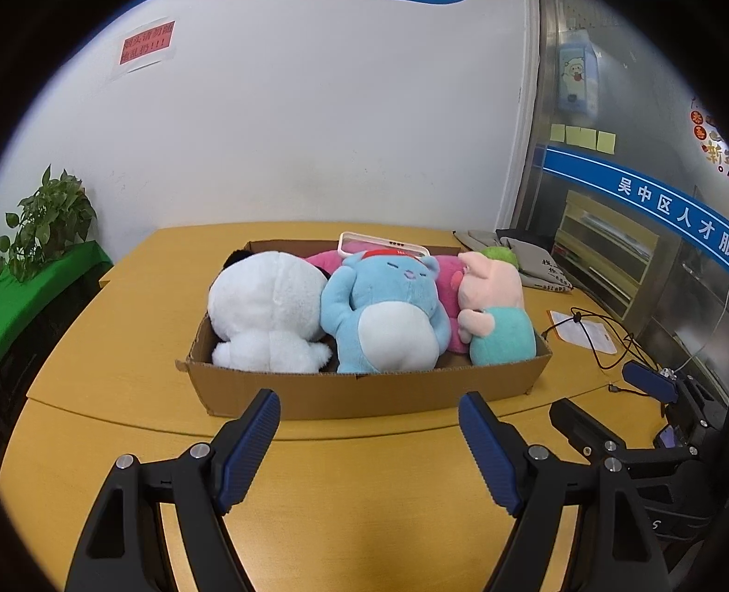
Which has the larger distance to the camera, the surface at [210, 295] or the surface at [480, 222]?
the surface at [480, 222]
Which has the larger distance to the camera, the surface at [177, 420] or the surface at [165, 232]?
the surface at [165, 232]
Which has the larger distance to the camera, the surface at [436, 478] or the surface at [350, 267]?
the surface at [350, 267]
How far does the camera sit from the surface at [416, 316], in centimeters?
32.4 centimeters
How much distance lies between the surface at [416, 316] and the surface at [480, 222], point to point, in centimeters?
89.1 centimeters
